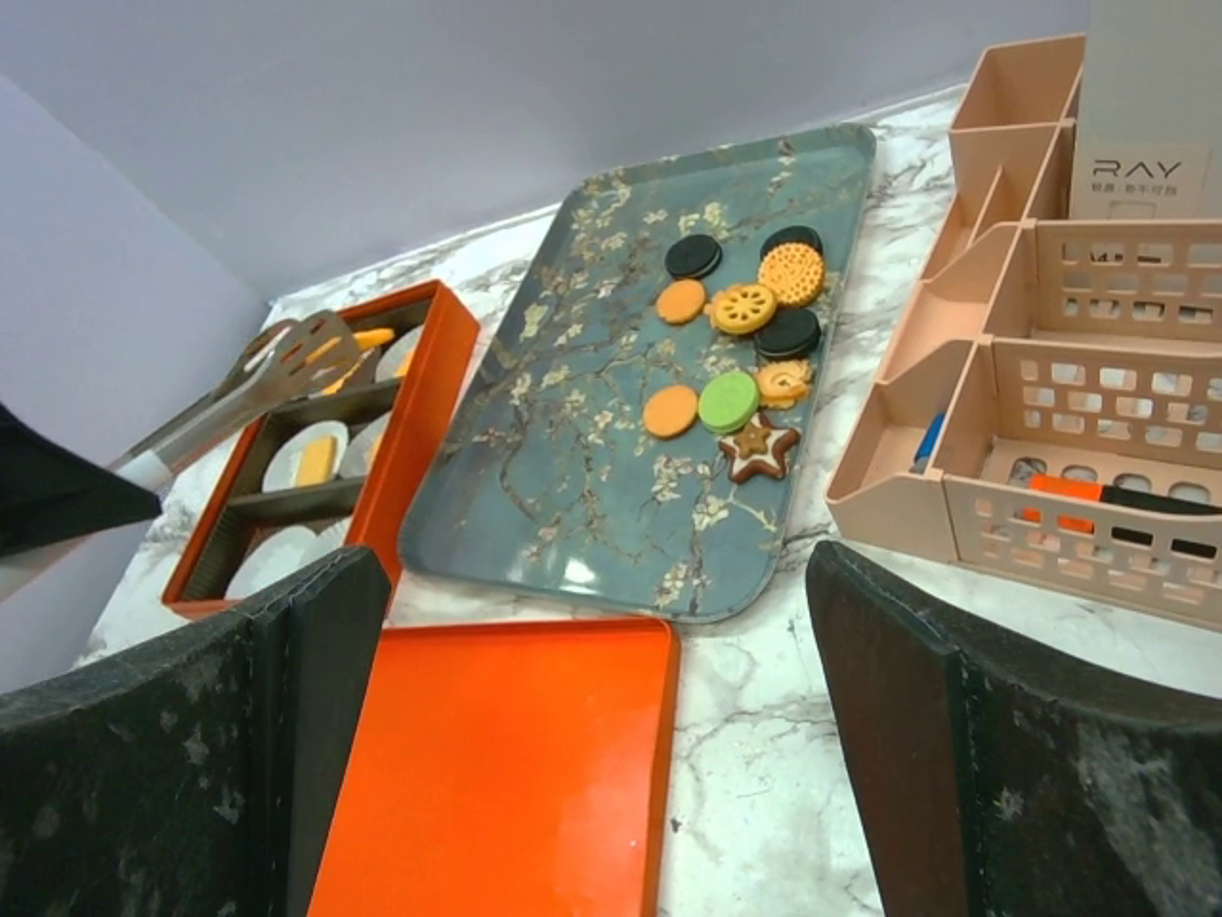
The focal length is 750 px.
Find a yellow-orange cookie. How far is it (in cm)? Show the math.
Pixel: (791, 268)
Opposite edges: (775, 292), (816, 252)
Size in the image = √((816 - 775)² + (292 - 252)²) = 57 px
Actual size ≈ 4.1 cm
Depth = focal length × actual size / size in the image = 750 × 4.1 / 57 = 53.9 cm
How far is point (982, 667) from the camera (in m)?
0.081
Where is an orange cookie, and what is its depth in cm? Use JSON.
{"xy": [669, 415], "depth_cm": 53.2}
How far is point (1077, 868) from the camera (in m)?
0.063
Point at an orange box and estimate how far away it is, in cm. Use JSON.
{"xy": [422, 402], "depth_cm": 63.2}
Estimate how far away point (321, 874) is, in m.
0.464
